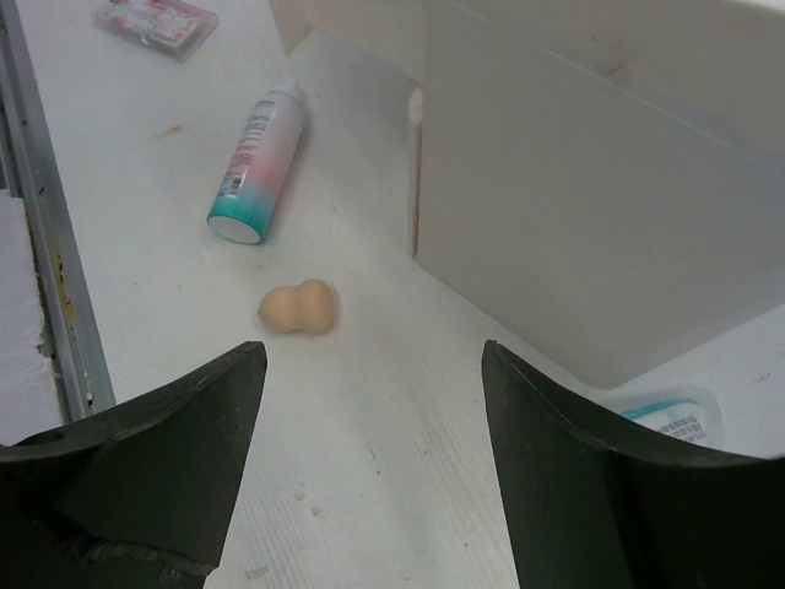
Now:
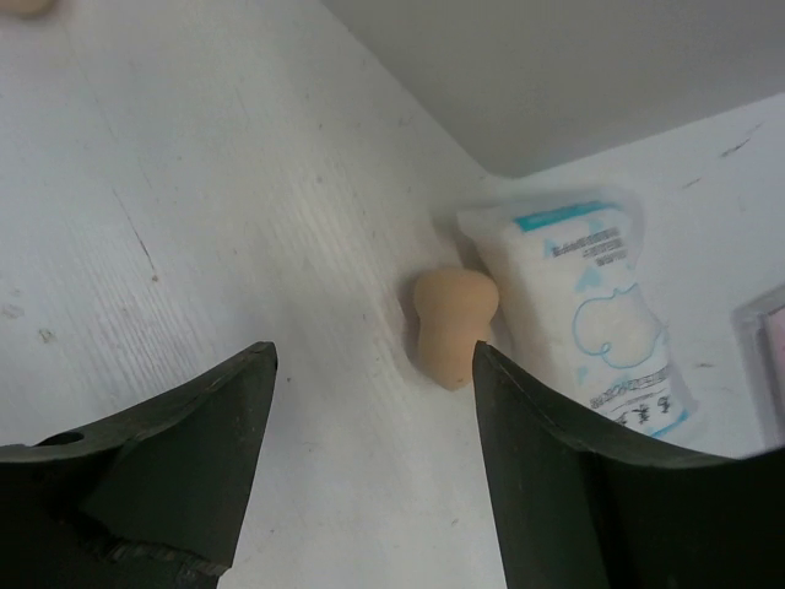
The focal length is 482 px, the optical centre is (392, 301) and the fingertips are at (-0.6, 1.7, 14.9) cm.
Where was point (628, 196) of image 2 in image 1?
[703, 393]
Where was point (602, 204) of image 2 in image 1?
[679, 400]
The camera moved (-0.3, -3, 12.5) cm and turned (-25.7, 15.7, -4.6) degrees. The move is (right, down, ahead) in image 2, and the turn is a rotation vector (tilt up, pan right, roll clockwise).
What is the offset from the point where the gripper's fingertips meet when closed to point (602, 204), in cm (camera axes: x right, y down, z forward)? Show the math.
Match in image 1: (679, 400)
Lens distortion: small
With the camera's turn undone = (679, 400) rotated by (25.7, -15.7, 4.6) degrees = (521, 196)
Parallax in x = 521 - 602 = -81 px
Pixels from centre = 521 - 392 = 129 px
Depth = (focal length * move right - pixels from centre * move ahead) / parallax = (482 * (-0.3) - 129 * 12.5) / (-81) = (-144.6 - 1612.5) / (-81) = -1757.1 / (-81) = 21.7 cm
Right of the camera = (x - centre x) * depth / focal length = (602 - 392) * 21.7 / 482 = 9.5 cm
Down from the camera = (y - centre y) * depth / focal length = (204 - 301) * 21.7 / 482 = -4.4 cm
From the fingertips = (right, down, depth) - fingertips = (9.5, -4.4, 21.7) - (-0.6, 1.7, 14.9) = (10.1, -6.1, 6.8) cm
Would the fingertips close on that exact spot? no
